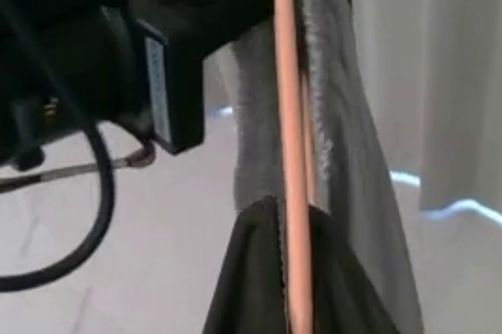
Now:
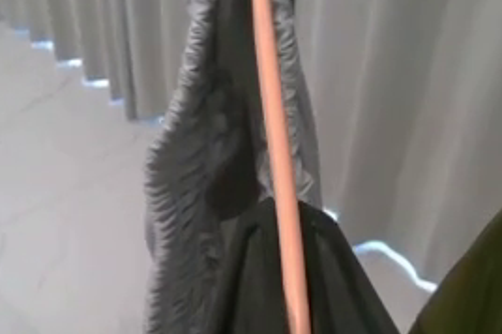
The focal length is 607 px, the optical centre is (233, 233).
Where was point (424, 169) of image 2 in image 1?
out of view
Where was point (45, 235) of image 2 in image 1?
[134, 248]
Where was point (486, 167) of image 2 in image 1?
out of view
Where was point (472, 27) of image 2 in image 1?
out of view
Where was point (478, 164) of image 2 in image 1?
out of view
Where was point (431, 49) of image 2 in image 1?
out of view
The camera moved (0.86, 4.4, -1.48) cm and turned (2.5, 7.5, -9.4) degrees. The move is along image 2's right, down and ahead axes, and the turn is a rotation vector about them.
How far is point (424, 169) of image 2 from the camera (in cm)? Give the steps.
Match in image 1: out of view, so can't triangulate
Depth ≈ 144.7 cm
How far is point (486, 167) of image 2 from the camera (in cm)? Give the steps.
Match in image 1: out of view, so can't triangulate
Depth ≈ 130.4 cm
